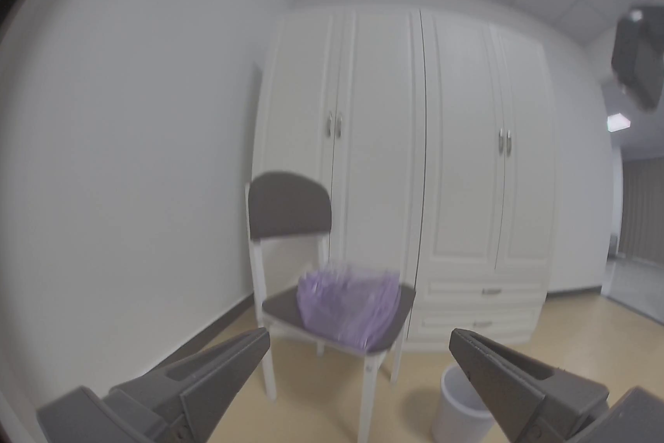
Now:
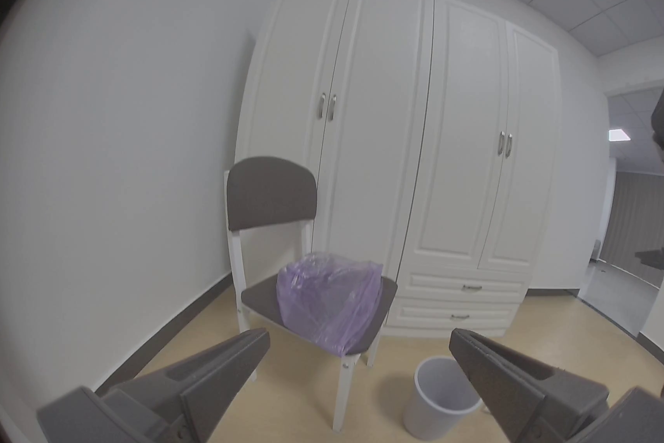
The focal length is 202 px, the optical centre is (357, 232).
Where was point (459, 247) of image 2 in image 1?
[474, 250]
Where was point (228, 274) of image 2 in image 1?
[245, 296]
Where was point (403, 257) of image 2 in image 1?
[419, 265]
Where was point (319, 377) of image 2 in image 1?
[341, 393]
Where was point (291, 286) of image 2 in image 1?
[312, 292]
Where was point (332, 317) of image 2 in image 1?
[353, 316]
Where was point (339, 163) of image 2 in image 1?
[349, 177]
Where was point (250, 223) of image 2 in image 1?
[270, 232]
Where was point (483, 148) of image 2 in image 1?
[485, 150]
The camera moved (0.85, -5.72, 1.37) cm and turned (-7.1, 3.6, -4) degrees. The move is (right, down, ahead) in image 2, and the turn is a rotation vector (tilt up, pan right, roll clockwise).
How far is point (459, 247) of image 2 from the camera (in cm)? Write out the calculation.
In image 1: (474, 250)
Lens distortion: too large to triangulate
Depth by eye ≈ 86.7 cm
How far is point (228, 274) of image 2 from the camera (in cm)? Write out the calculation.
In image 1: (245, 296)
Lens distortion: too large to triangulate
Depth by eye ≈ 117.3 cm
